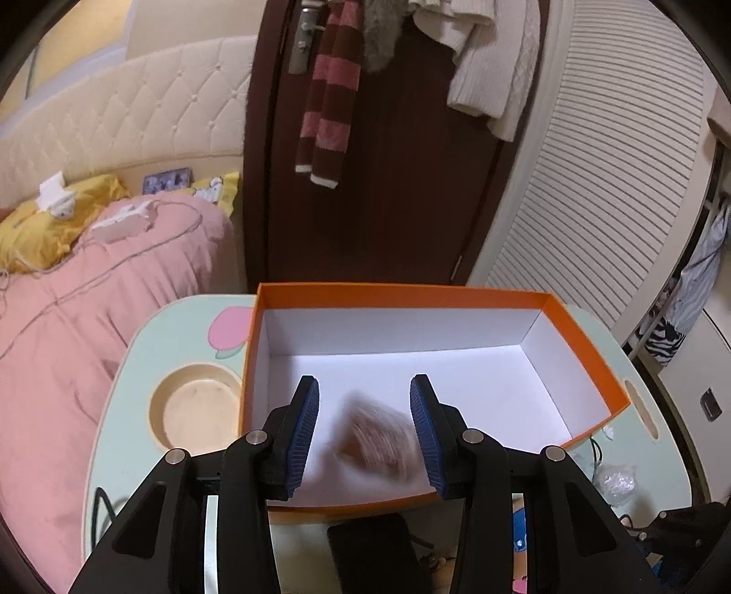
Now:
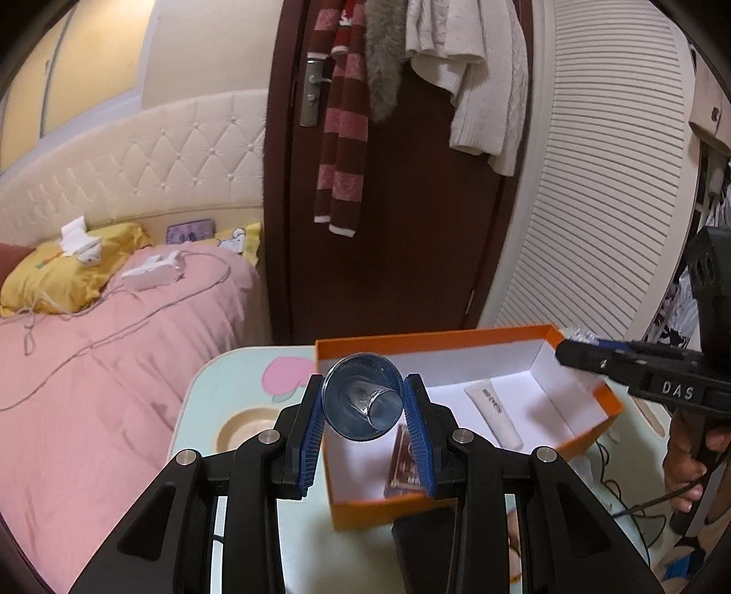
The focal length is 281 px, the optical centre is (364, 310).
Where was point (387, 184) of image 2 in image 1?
[376, 137]
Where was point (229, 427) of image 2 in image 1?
[167, 385]
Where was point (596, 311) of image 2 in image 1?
[589, 292]
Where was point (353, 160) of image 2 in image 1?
[340, 108]
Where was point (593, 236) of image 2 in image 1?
[593, 213]
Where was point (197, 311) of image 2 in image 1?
[161, 261]
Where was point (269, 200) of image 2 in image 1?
[250, 148]
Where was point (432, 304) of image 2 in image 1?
[416, 266]
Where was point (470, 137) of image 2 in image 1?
[470, 96]
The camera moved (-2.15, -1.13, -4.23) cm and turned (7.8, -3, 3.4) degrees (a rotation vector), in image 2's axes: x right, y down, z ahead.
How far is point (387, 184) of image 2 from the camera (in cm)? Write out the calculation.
Same point in image 1: (376, 137)
Lens distortion: too large to triangulate
Estimated depth ≈ 72.1 cm
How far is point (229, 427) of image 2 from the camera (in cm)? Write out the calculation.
Same point in image 1: (167, 385)
Lens distortion: too large to triangulate
Estimated depth ≈ 20.4 cm
